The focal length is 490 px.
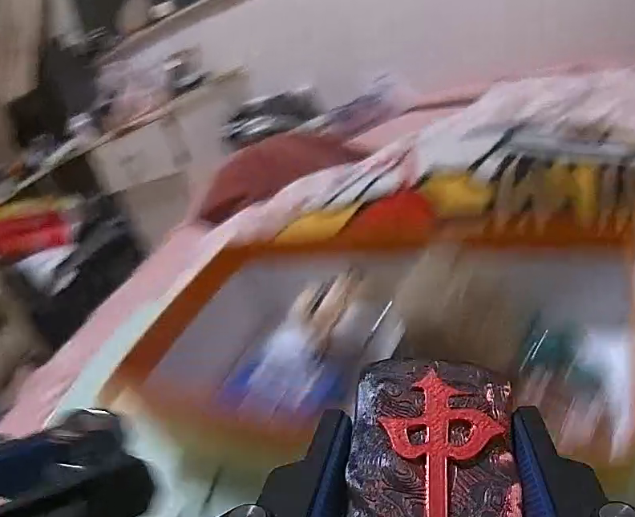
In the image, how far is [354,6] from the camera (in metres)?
1.387

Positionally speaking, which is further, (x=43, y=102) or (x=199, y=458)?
(x=43, y=102)

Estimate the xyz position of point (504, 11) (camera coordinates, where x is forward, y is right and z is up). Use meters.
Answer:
(1.204, 0.493, 0.717)

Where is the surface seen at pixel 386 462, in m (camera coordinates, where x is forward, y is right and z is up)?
(0.096, 0.013, -0.043)

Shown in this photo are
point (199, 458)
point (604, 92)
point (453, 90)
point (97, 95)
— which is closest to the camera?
point (199, 458)

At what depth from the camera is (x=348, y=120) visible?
143.3 centimetres

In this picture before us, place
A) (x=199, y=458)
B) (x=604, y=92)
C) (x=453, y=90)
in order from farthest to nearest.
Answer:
(x=453, y=90), (x=604, y=92), (x=199, y=458)

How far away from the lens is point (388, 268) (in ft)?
0.914

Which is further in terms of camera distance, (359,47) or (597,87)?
(359,47)

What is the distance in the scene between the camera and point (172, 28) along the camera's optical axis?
169.4 centimetres

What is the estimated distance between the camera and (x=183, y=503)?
0.243 m

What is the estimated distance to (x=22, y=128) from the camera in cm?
193.9

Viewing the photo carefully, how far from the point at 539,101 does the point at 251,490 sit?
85.9cm

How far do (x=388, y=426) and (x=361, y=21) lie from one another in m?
1.516

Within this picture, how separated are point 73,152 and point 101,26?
2.192ft

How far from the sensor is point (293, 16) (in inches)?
58.54

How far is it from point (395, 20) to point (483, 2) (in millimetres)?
270

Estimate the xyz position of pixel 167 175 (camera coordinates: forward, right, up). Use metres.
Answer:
(1.555, -0.501, 0.271)

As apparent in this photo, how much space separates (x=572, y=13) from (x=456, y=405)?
140.3cm

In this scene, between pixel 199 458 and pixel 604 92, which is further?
pixel 604 92

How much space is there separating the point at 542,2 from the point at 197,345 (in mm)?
1331

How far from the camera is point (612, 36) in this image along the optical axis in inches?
42.88

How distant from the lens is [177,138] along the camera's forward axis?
1490mm
